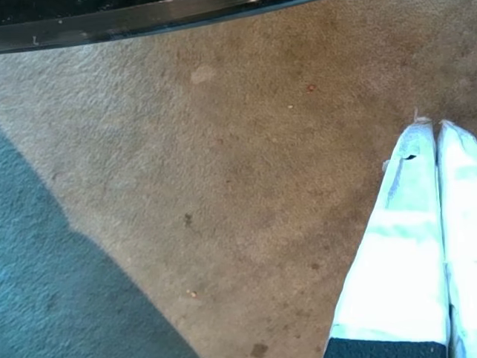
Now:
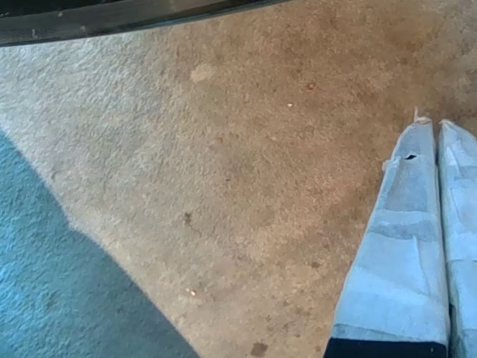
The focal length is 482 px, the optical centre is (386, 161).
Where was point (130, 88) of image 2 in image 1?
[130, 89]
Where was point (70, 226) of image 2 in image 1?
[71, 228]
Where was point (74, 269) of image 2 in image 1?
[75, 270]
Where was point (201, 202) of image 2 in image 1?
[201, 203]
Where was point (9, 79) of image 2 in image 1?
[9, 81]
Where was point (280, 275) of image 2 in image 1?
[280, 277]
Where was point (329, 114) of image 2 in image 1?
[329, 116]
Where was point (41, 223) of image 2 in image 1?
[42, 225]
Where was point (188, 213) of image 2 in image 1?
[188, 214]
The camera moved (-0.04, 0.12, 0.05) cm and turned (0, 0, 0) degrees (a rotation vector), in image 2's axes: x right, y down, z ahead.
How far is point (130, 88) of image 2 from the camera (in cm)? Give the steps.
Match in image 1: (130, 89)
Lens distortion: small
Without the rotation = (130, 89) rotated by (0, 0, 0) degrees = (130, 89)
Parallax in y = 89 - 88 = 1 px, too small to triangulate
Depth by eye: about 55.0 cm
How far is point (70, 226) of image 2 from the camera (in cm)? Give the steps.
Match in image 1: (71, 228)
Lens distortion: small
Without the rotation = (71, 228) rotated by (0, 0, 0) degrees = (71, 228)
Parallax in y = 228 - 226 = 2 px, too small to triangulate
Depth by eye: about 59.0 cm
